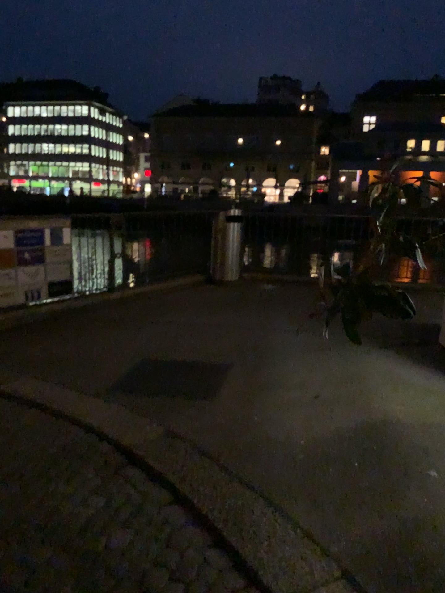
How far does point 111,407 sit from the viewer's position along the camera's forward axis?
3.36 meters

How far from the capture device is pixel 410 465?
8.44ft

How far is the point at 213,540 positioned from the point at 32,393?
2.05 meters

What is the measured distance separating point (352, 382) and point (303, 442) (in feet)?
3.45

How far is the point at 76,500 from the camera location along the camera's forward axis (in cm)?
232

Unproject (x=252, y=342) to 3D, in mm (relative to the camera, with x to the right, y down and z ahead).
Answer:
(303, 516, 4812)

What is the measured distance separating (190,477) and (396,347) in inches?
106

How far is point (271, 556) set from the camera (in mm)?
1953

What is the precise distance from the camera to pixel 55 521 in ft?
7.09

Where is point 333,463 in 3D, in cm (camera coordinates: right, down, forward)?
(60, 92, 262)

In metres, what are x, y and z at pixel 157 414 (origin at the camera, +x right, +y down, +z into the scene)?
(-0.42, 0.82, 3.24)

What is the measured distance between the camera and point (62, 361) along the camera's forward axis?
13.9 feet

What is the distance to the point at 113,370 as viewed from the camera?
13.3ft

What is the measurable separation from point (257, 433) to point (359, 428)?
0.63 m

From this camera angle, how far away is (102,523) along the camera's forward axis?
7.08 feet

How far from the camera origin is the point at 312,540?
80.2 inches

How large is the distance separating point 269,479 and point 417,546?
0.75 metres
